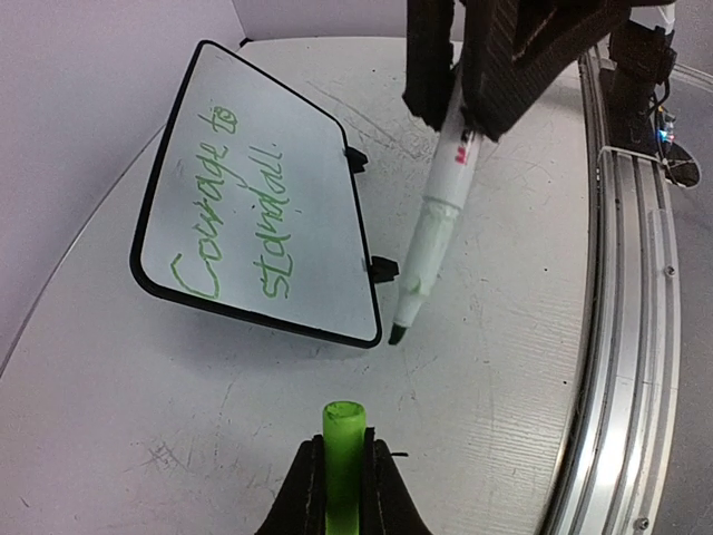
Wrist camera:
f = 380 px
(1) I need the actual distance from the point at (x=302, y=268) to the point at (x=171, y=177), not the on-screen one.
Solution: 11.6 cm
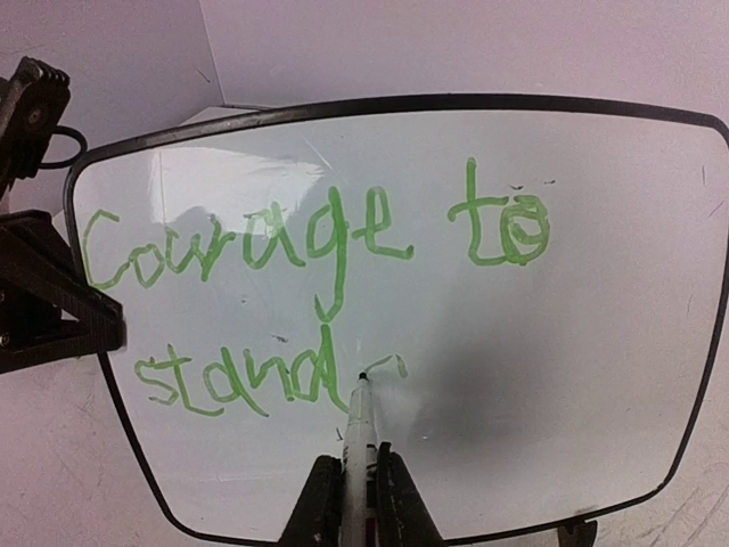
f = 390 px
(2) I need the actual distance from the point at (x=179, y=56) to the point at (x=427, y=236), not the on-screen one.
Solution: 75.1 cm
